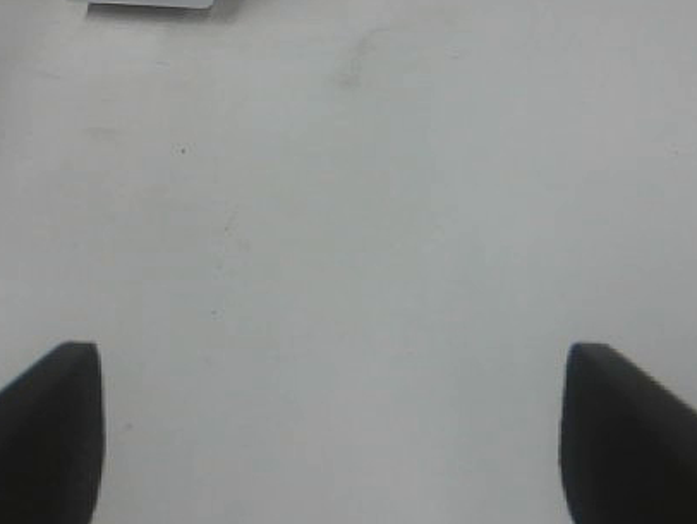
camera to point (35, 316) distance pls
[mm] -> In this image, the depth of point (35, 316) is roughly 408 millimeters.
Tell me how far into the scene point (84, 332) sits, measured from the camera. [mm] -> Looking through the camera, point (84, 332) is about 403 millimeters away.
Point (531, 45) and point (287, 315): which is further from the camera? -> Between point (531, 45) and point (287, 315), the one lying at greater depth is point (531, 45).
